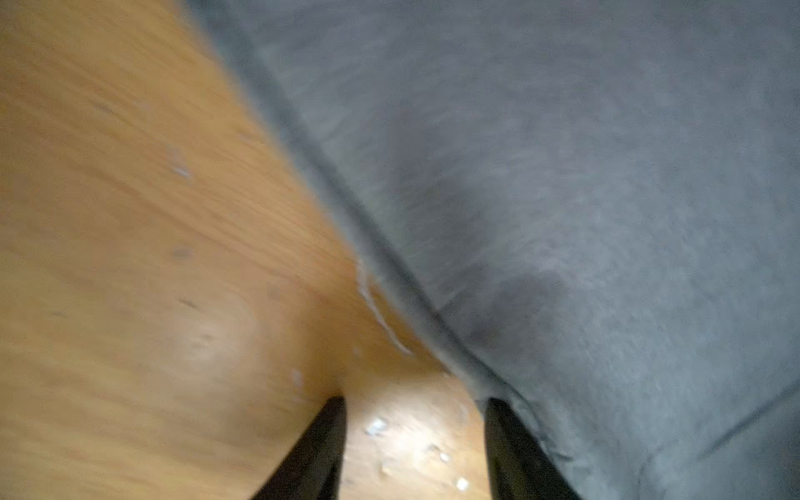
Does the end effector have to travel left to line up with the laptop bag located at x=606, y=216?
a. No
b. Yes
a
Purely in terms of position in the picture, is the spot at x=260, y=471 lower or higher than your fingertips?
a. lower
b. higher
a
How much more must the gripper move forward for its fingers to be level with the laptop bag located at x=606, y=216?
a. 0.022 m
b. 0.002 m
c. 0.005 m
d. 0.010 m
a
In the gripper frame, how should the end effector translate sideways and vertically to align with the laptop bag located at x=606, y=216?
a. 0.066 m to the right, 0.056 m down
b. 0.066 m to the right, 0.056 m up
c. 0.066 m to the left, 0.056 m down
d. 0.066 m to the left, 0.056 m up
b
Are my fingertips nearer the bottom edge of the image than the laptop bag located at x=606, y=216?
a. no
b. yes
b
